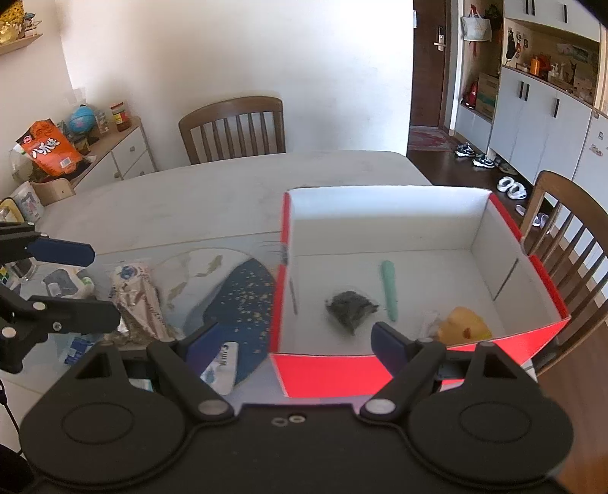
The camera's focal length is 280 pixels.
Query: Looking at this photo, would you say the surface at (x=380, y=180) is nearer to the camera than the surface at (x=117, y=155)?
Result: yes
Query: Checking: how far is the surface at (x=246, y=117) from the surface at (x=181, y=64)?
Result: About 40.8 cm apart.
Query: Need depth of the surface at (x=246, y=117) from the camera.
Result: 114.2 cm from the camera.
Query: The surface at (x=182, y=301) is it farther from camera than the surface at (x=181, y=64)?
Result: no
